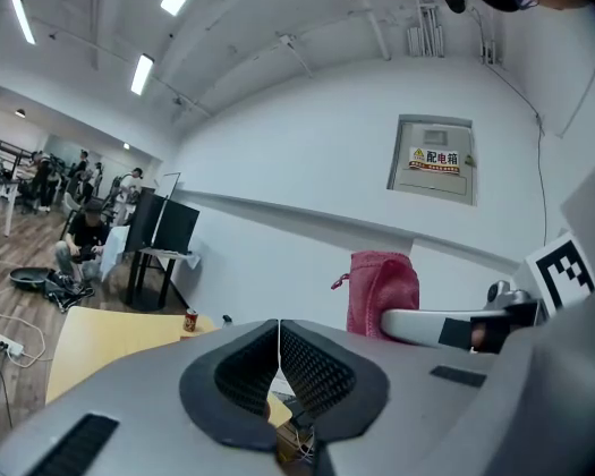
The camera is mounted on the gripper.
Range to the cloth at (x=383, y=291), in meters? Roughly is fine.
0.15 m
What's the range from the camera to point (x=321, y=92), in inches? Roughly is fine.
53 in
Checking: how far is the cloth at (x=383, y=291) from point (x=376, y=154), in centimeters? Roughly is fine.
106 cm
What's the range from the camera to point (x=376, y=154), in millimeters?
953 mm
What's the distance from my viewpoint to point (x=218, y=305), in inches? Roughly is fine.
59 in
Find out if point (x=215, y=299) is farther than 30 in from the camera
Yes
